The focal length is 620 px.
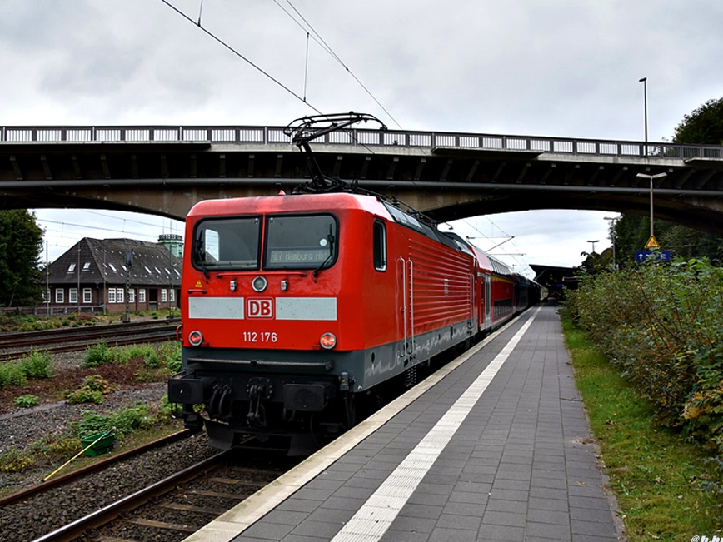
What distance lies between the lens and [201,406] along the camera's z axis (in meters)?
9.78

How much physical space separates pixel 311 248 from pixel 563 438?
3.68 m

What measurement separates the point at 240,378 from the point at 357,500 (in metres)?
2.93

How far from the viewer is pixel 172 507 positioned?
6.12 metres

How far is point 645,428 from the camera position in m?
7.37

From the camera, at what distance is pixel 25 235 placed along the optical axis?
4711 cm

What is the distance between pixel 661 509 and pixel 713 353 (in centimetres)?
190

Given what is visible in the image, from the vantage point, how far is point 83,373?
14719 mm

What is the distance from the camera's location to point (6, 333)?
28477mm

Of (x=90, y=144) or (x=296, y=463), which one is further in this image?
(x=90, y=144)

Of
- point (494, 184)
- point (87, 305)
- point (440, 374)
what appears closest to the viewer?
point (440, 374)

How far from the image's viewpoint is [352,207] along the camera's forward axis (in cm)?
735

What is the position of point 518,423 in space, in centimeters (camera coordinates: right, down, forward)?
(201, 195, 798)

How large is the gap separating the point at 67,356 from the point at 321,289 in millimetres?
13436

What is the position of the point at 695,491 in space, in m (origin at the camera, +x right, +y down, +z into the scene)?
(2.66, 1.77, 5.03)

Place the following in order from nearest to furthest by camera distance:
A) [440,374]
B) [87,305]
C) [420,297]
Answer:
[420,297] < [440,374] < [87,305]

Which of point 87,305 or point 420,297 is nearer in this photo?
point 420,297

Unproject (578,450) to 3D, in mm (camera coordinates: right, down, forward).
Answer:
(2326, 1922, 6707)

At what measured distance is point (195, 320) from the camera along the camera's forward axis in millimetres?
7685

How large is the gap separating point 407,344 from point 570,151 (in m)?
21.5

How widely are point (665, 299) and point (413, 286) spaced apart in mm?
3591

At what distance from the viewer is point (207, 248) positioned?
7879 mm

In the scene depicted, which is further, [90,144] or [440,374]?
[90,144]
